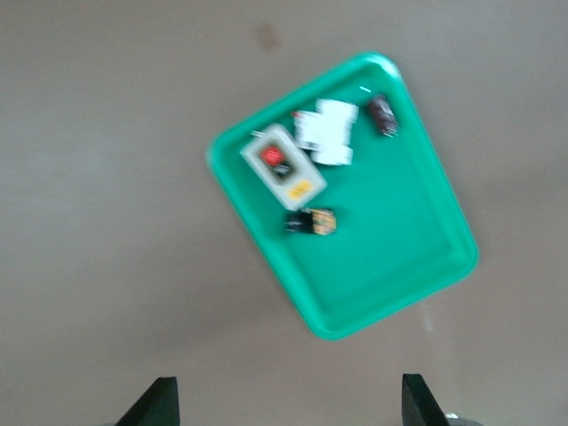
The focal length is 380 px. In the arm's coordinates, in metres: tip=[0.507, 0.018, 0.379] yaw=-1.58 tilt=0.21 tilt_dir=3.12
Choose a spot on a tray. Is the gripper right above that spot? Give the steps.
Tray: at (403, 244)
Spot straight below the gripper: (308, 205)
Offset right in the picture ≈ 0.137 m
Offset up in the picture ≈ -0.063 m
Picture right, in the arm's axes = (cos(yaw), sin(yaw)) = (cos(-1.58), sin(-1.58)) = (-0.009, -1.000)
Picture up, in the arm's axes = (-sin(yaw), cos(yaw)) = (1.000, -0.009)
Move = offset right × picture right + offset up × picture up = 0.137 × (-0.009, -1.000) + (-0.063) × (1.000, -0.009) = (-0.064, -0.136) m
Goal = tip + move = (0.507, 0.018) + (-0.064, -0.136) = (0.443, -0.118) m
Length of the move = √((-0.064)² + (-0.136)²) = 0.150 m
Lined up (within 0.02 m)? 0.150 ≥ 0.02, so no
